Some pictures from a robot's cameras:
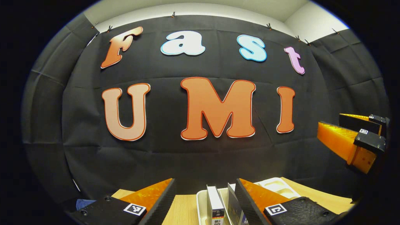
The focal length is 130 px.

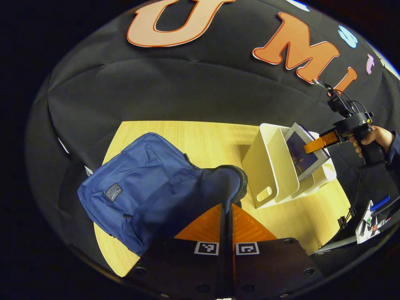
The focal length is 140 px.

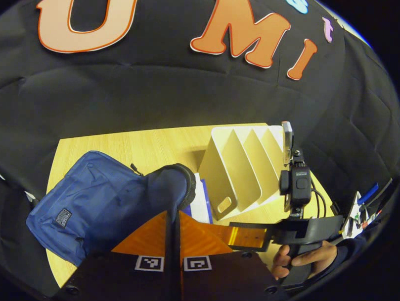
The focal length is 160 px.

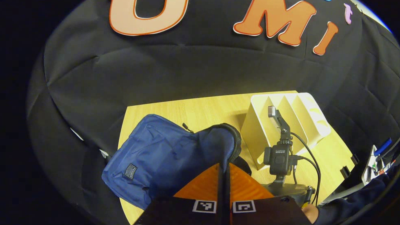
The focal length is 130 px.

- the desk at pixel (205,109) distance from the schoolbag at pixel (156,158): 363 millimeters.
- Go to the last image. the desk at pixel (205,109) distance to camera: 629 millimeters.
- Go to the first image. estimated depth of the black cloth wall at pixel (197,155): 564 millimeters.
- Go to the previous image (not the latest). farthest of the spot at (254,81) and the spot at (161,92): The spot at (254,81).
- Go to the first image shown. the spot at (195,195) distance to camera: 563 millimeters.
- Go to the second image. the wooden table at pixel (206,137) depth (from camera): 570 millimeters.
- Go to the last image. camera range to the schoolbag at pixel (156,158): 346 millimeters.
